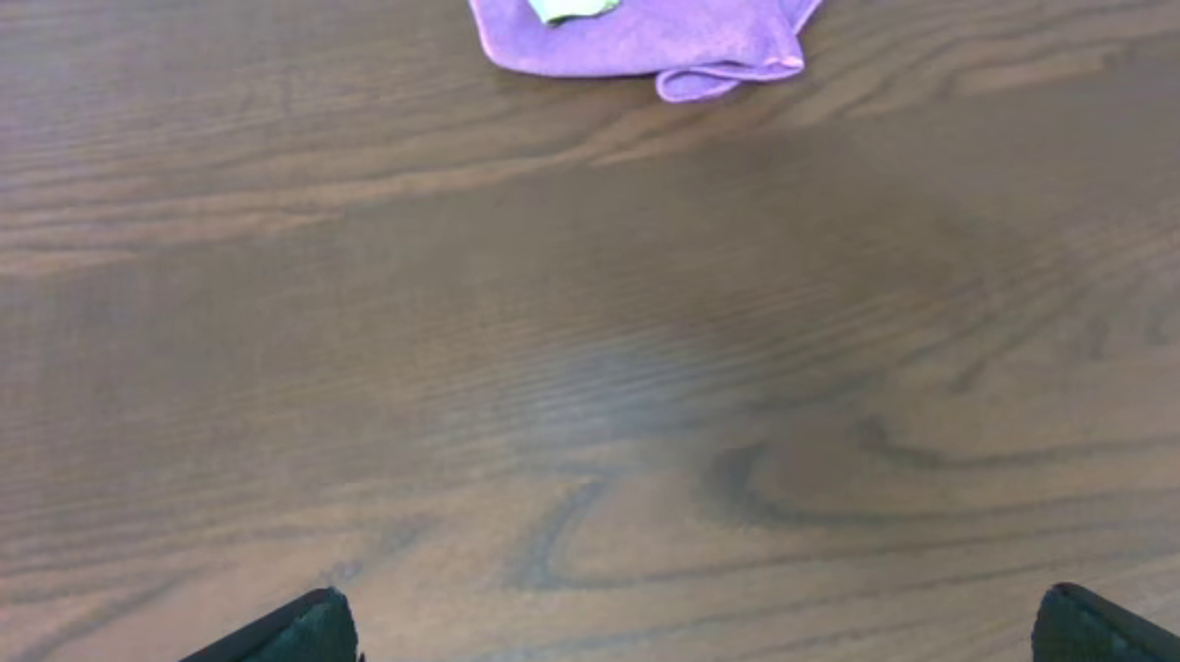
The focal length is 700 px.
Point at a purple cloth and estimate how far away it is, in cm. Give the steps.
Location: (712, 44)
Opposite edges: (486, 50), (801, 50)
Apparent size = 801 − 486 = 315 px
True size ≈ 18.2 cm
Distance from the camera = focal length × true size ÷ apparent size = 700 × 18.2 ÷ 315 = 40.4 cm
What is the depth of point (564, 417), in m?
0.338
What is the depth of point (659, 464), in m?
0.329
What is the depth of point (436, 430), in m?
0.335
